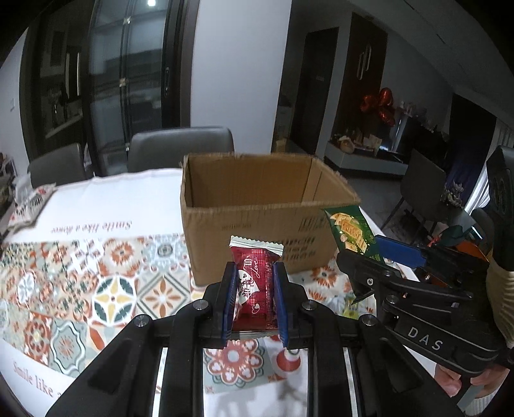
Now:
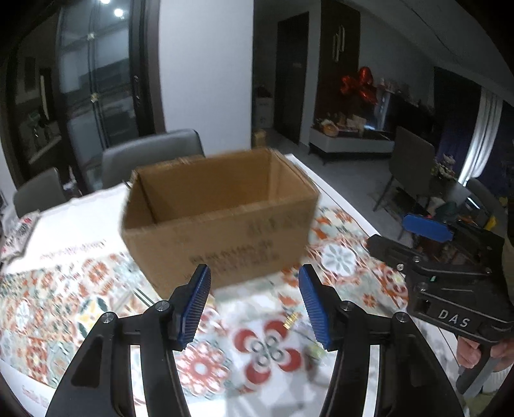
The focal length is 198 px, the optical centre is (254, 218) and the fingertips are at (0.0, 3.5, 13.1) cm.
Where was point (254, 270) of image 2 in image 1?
[292, 264]
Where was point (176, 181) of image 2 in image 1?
[223, 172]
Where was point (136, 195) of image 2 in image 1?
[187, 177]
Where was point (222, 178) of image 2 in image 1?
[266, 175]
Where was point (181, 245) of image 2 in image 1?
[239, 231]
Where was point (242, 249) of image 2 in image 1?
[290, 242]
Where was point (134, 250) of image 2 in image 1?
[192, 229]
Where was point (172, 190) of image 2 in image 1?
[217, 179]
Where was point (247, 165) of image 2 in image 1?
[291, 167]
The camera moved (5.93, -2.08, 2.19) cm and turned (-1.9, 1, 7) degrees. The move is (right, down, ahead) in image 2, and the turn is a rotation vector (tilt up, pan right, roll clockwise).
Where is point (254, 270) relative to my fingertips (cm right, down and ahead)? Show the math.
Match in image 1: (292, 264)
Lens distortion: small
Corrected for the turn = (292, 264) rotated by (1.9, -1, -7) degrees = (293, 252)
Shift in x = 293 - 254 = 39 px
Pixels from centre = 293 - 254 = 39 px
Depth = (focal length * move right - pixels from centre * move ahead) / shift = (198 * 5.93 - 39 * 2.19) / 39 = (1174.14 - 85.41) / 39 = 1088.73 / 39 = 27.9 cm
Right of the camera: about 0.0 cm
Down from the camera: about 7.6 cm
Offset = (right, down, depth) - fingertips = (0.0, 7.6, 27.9) - (0.0, 3.5, 13.1) = (0.0, 4.1, 14.8) cm
Between the fingers? no
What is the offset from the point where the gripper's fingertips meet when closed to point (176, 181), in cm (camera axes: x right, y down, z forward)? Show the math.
Match in image 1: (223, 172)
Lens distortion: too large to triangulate
Depth by eye: about 30.1 cm
Right of the camera: about -12.6 cm
Down from the camera: about -5.9 cm
Offset = (right, down, depth) - fingertips = (-12.6, -5.9, 30.1) - (0.0, 3.5, 13.1) = (-12.6, -9.4, 17.0) cm
Between the fingers? no
